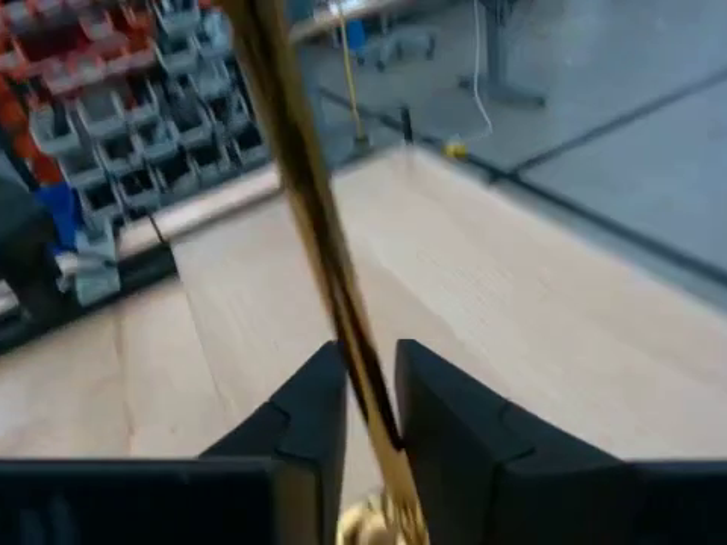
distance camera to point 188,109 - 200 cm.
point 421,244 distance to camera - 28 cm.
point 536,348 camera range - 21 cm.
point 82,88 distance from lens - 181 cm.
